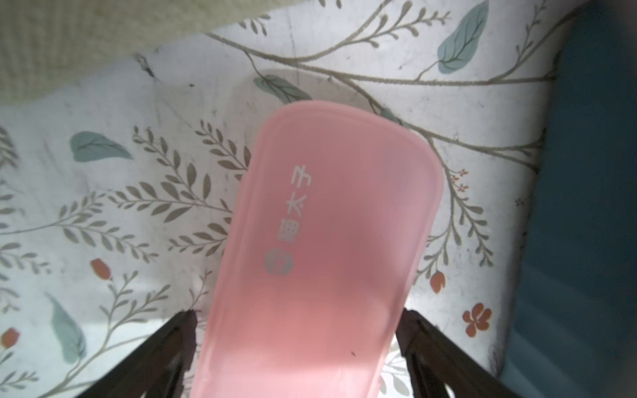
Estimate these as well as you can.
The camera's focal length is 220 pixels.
[request] How far across, left or right, is the pink case located at 320,248 from the jaws? Answer in a sentence.
[reply] My estimate is 0.7 cm right.
[request] Teleop question: on the wrist feed, do I drive up or down to aim at the pink case located at 320,248? Answer in a sentence.
[reply] Nudge it up.
[request] Along the approach vector, what's the offset from the TCP to the pink case located at 320,248? Tell me briefly.
[reply] The pink case located at 320,248: 0.6 cm.
